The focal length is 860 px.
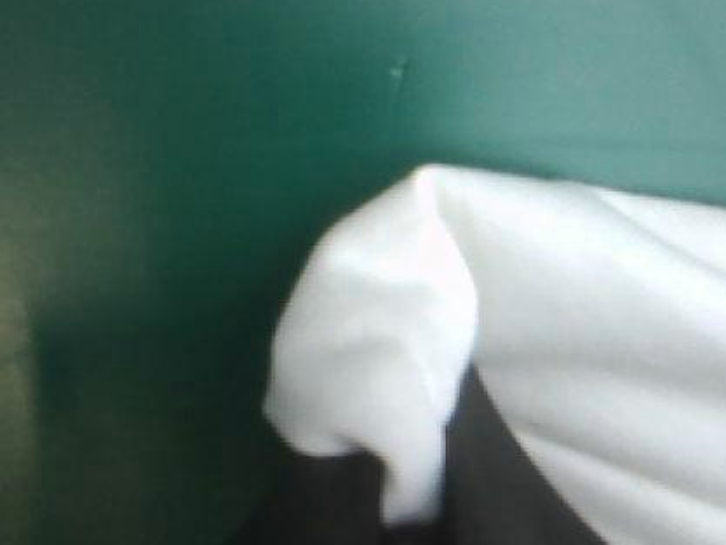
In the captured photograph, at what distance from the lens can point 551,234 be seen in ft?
0.40

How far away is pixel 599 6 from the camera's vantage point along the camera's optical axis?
0.386 feet

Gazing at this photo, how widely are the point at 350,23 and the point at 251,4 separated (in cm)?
1.4

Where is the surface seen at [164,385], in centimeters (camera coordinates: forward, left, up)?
(13.3, 3.0, -1.7)

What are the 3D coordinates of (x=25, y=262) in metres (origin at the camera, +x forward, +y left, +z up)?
(0.128, 0.048, 0.002)

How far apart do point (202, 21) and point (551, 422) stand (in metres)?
0.08

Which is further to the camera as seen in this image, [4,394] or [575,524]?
[4,394]

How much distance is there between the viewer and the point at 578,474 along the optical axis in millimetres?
135

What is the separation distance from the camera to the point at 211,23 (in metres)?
0.12

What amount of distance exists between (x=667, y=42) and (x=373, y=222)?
4.9cm

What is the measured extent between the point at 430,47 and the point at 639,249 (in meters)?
0.04

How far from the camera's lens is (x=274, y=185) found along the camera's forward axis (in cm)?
12.5

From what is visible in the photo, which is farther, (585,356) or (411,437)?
(585,356)

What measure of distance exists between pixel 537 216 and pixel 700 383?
0.119 feet

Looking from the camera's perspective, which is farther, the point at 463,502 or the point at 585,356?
the point at 585,356

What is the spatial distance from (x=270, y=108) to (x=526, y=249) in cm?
4.2

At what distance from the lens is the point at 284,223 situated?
4.97 inches

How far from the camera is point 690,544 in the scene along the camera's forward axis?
0.14 m

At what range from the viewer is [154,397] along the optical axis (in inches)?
5.26

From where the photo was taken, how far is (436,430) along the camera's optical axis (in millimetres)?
98

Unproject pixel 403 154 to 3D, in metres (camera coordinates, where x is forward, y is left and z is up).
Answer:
(0.123, -0.006, 0.017)
